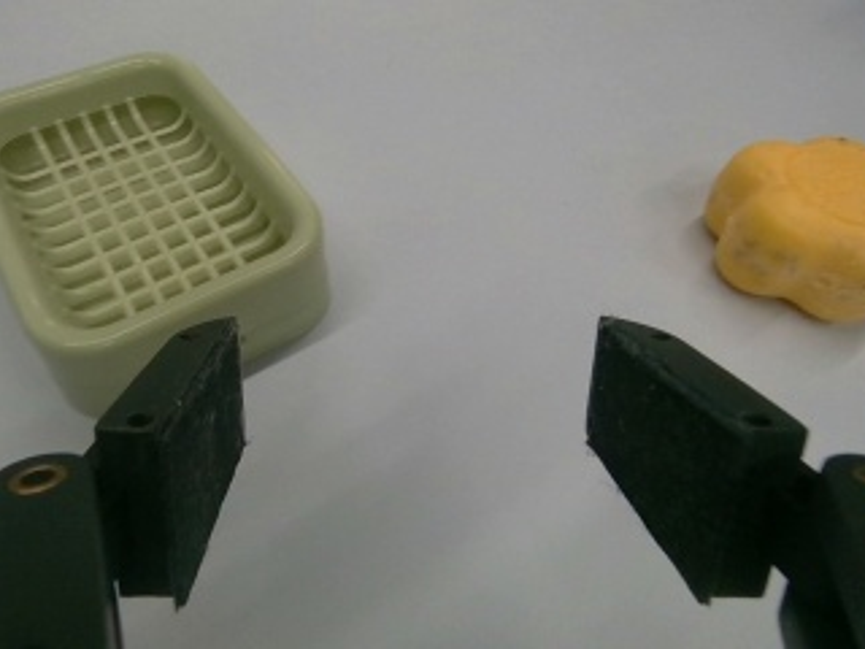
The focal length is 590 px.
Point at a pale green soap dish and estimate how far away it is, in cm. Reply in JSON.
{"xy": [150, 214], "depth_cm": 18.7}
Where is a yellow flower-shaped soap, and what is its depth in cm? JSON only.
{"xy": [814, 212], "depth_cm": 17.4}
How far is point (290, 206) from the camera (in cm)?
17.1
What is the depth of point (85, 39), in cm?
28.0
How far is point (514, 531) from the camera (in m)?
0.15
